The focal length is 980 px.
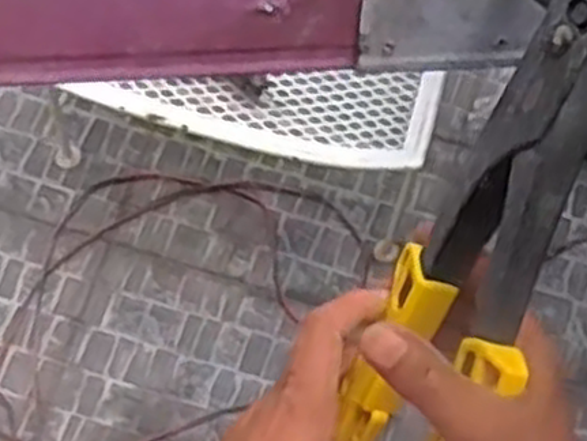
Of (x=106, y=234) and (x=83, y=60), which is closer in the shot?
(x=83, y=60)

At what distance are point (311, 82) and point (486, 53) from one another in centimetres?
73.7

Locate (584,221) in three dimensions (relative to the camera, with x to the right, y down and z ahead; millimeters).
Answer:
(458, 1, 1510)

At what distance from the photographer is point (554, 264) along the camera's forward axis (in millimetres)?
1509

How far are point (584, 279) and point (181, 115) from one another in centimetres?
70.5

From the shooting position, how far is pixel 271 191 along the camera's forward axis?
1.539 meters

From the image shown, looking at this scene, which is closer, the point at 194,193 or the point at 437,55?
the point at 437,55

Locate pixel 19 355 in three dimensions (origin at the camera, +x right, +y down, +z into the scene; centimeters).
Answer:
(-40.0, 19.8, 150.1)

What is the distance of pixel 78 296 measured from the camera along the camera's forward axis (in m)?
1.517

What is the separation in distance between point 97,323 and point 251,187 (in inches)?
12.06

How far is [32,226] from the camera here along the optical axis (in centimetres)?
155.7

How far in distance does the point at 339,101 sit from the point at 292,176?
0.367 metres

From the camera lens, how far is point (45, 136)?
1589 millimetres

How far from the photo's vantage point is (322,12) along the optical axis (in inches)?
17.21

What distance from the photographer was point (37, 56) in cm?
42.4

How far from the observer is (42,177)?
1573mm

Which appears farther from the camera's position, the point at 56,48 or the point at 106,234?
the point at 106,234

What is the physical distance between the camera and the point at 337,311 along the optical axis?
43.3 centimetres

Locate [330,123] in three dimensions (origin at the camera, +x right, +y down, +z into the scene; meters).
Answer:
(0.045, -0.118, 1.187)

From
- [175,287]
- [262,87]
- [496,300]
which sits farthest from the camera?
[175,287]

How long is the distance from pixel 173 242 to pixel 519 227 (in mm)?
1171

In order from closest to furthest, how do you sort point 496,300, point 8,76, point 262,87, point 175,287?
point 496,300 → point 8,76 → point 262,87 → point 175,287

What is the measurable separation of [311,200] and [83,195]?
34.9cm
